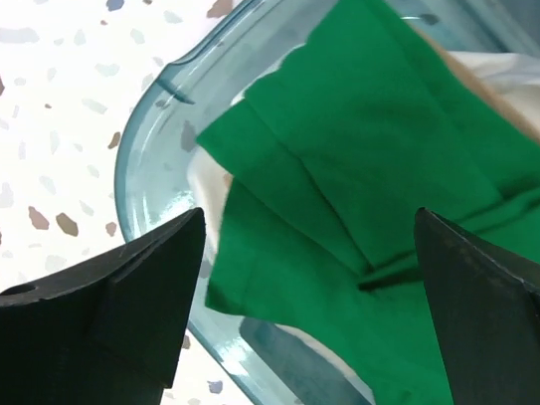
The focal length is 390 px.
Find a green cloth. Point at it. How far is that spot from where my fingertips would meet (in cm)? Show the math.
Where the fingertips would meet: pixel (308, 219), depth ≈ 14.9 cm
Green cloth: pixel (362, 133), depth ≈ 18.6 cm
Ahead = object depth − fingertip depth = 18.6 − 14.9 = 3.7 cm
Right of the fingertips ≈ 2.5 cm
Down from the fingertips ≈ -3.6 cm
Total distance = √(ahead² + right² + down²) = √(3.7² + 2.5² + (-3.6)²) = 5.7 cm
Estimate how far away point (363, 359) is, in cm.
21.0
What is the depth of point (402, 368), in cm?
20.9
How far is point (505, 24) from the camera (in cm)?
24.0
